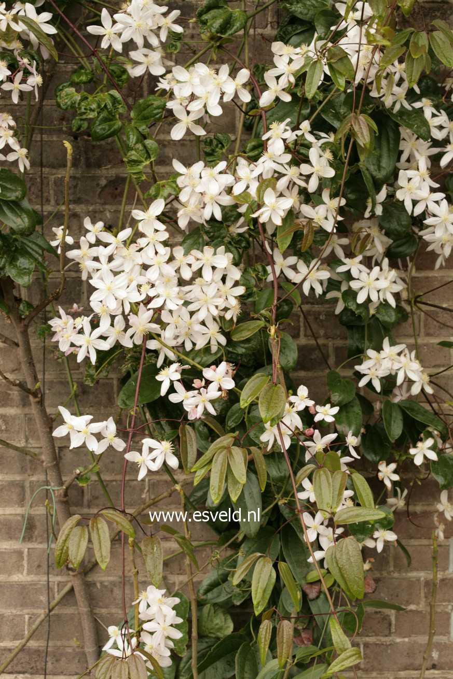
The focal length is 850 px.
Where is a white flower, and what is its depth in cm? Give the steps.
Location: (89, 342)
Edges: (88, 317), (93, 365)
Apparent size = √((93 − 88)² + (365 − 317)²) = 48 px
Actual size ≈ 6.7 cm
Depth = focal length × actual size / apparent size = 850 × 6.7 / 48 = 118.6 cm
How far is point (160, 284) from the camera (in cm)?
116.9
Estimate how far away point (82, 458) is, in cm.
144.7
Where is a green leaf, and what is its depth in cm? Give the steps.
Location: (383, 151)
Edges: (384, 208), (387, 116)
Apparent size = √((387 − 384)² + (208 − 116)²) = 92 px
Actual size ≈ 14.1 cm
Depth = focal length × actual size / apparent size = 850 × 14.1 / 92 = 130.3 cm
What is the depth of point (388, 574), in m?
1.45
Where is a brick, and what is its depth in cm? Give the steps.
Location: (420, 623)
Edges: (395, 623), (449, 622)
Apparent size = √((449 − 395)² + (623 − 622)²) = 54 px
Actual size ≈ 9.2 cm
Depth = focal length × actual size / apparent size = 850 × 9.2 / 54 = 144.8 cm
